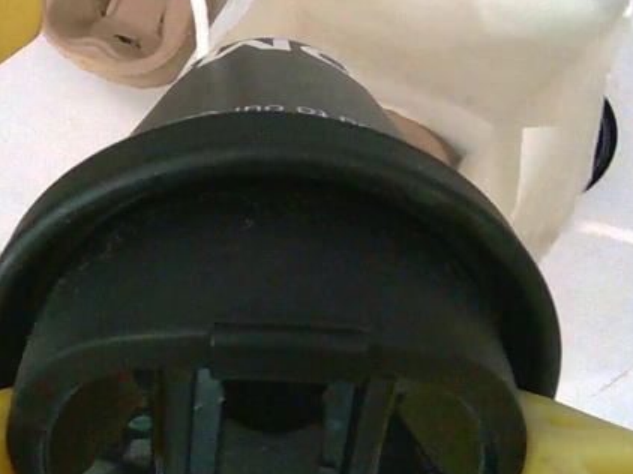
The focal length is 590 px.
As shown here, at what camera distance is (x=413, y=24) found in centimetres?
22.1

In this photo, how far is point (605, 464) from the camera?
75 millimetres

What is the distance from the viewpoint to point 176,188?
0.072 metres

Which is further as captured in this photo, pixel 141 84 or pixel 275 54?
pixel 141 84

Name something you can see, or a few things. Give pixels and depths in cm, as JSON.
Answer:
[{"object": "cup", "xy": [263, 306], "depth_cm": 6.2}]

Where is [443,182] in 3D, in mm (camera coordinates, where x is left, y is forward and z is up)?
(-15, 73, 7)

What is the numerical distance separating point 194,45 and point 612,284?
33.4 cm

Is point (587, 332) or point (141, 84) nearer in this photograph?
point (141, 84)

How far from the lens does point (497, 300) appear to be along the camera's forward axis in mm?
86

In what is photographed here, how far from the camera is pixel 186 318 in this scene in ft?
0.201

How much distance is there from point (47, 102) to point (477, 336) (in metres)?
0.452

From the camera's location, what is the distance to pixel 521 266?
80 millimetres

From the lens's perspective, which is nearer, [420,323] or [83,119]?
[420,323]

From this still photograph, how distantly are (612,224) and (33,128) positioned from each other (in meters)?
0.436

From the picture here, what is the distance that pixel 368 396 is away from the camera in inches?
2.86

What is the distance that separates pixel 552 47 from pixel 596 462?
0.161 meters

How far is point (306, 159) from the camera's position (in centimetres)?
6.9

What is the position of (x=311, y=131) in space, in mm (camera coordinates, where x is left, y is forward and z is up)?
(1, 72, 13)
